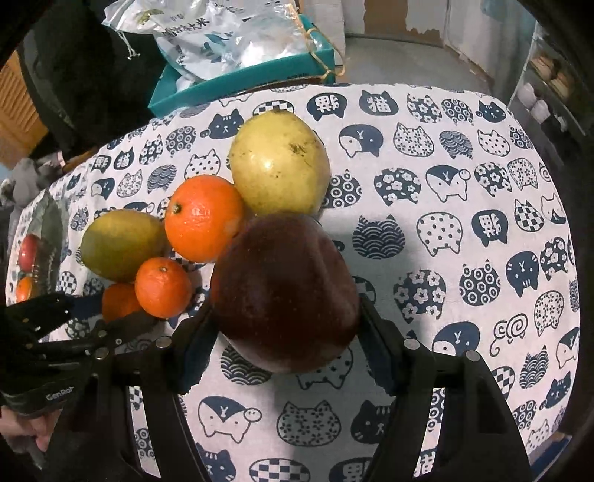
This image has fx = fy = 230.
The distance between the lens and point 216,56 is 0.326 meters.
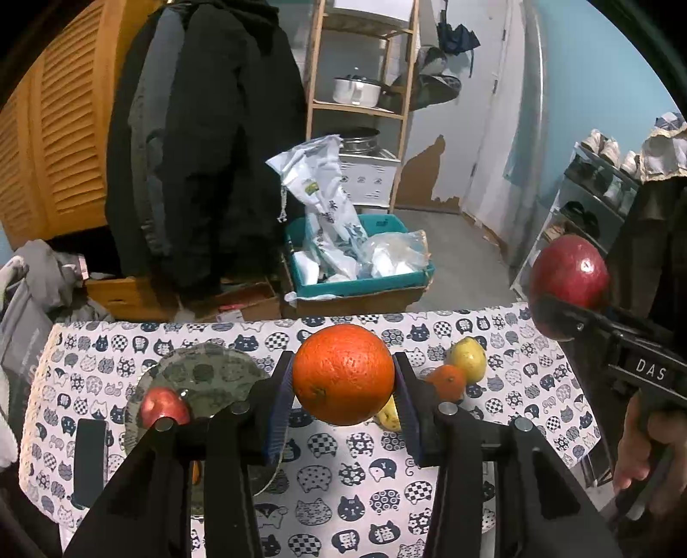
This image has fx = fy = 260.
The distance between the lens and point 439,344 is 0.459 meters.
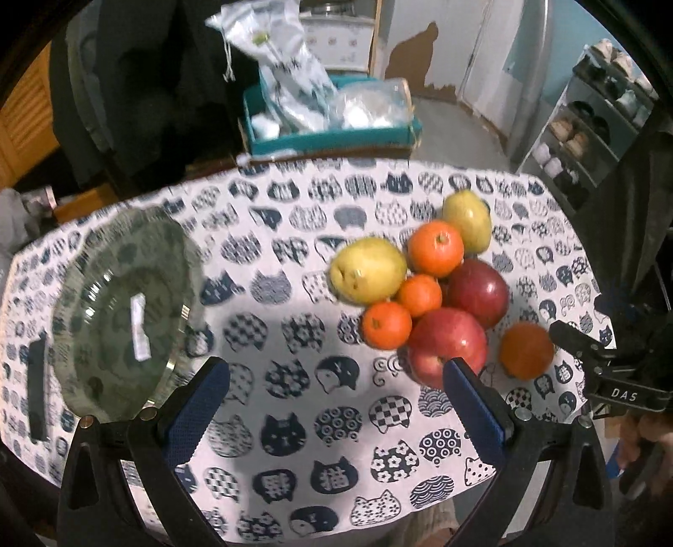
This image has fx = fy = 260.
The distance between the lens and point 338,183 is 0.309 meters.
